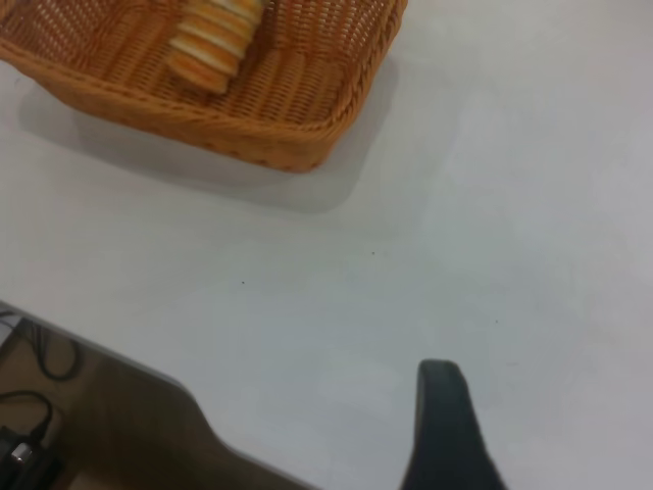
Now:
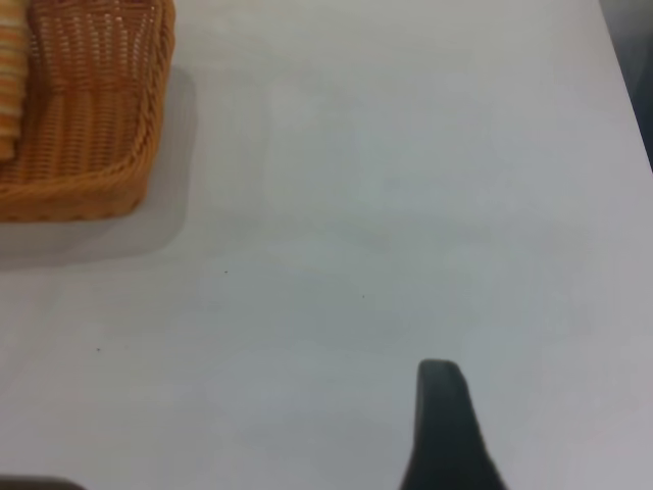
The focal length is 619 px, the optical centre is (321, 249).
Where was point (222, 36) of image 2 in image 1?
[439, 36]
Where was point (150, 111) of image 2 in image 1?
[359, 85]
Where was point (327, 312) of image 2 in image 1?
[457, 323]
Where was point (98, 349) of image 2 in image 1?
[243, 282]
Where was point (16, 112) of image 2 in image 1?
[240, 55]
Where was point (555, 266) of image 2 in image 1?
out of view
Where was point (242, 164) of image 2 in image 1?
[419, 160]
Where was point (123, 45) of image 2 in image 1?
[349, 21]
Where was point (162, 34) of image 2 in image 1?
[391, 18]
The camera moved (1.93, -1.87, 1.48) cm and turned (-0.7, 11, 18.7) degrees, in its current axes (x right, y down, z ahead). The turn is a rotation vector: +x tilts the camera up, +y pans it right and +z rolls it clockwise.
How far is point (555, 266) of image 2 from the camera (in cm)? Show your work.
Same point in image 1: out of view, so can't triangulate
Estimated depth ≈ 48.4 cm
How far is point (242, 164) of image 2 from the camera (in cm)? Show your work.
Same point in image 1: (419, 160)
Lens distortion: small
Without the rotation = (419, 160) rotated by (0.7, -11, -18.7) degrees = (267, 146)
Disparity in x = 267 − 242 = 25 px
Pixels from centre = 267 − 321 = -54 px
Depth = (focal length × move right − pixels from centre × move ahead) ÷ disparity = (619 × 1.93 − (-54) × 1.48) ÷ 25 = (1194.67 − (-79.92)) ÷ 25 = 1274.59 ÷ 25 = 51.0 cm
